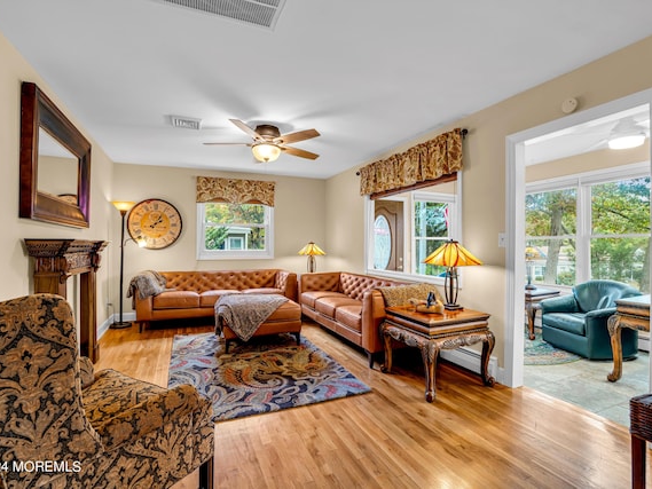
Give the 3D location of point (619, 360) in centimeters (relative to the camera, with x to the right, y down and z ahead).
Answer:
(264, 104, 296)

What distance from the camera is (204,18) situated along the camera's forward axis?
6.46 ft

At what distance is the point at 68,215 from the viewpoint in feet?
10.5

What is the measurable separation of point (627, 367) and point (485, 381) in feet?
5.72

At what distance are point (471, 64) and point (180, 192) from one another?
486cm

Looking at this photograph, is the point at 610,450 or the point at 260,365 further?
the point at 260,365

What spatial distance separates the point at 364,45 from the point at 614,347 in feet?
11.0

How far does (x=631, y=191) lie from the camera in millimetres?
4216

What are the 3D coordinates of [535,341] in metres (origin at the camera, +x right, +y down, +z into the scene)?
(2.73, 1.27, 4.31)

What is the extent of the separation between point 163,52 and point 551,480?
349 cm

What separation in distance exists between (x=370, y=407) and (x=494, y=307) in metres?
1.47

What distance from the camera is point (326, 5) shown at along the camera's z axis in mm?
1836

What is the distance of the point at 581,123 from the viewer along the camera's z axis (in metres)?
2.40

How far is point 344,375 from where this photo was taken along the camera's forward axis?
10.5 feet

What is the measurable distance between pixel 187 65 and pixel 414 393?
3138 mm

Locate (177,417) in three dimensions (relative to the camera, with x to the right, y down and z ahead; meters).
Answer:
(-0.62, 0.72, 1.40)

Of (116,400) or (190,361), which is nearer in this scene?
(116,400)

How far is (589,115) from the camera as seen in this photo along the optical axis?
7.70ft

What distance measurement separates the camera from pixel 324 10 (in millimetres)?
1883

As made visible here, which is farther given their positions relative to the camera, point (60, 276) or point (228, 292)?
point (228, 292)

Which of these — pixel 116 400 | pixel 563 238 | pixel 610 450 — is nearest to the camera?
pixel 116 400

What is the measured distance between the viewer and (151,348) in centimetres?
408

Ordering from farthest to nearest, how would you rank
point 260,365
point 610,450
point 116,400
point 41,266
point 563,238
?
point 563,238
point 260,365
point 41,266
point 610,450
point 116,400
